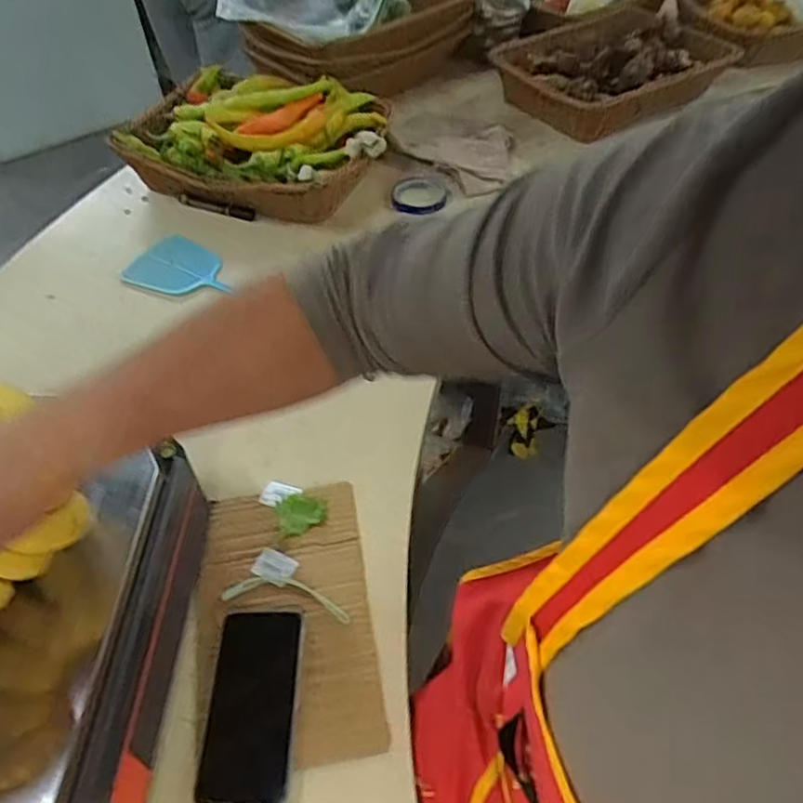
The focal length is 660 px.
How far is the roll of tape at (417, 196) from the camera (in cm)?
107.1
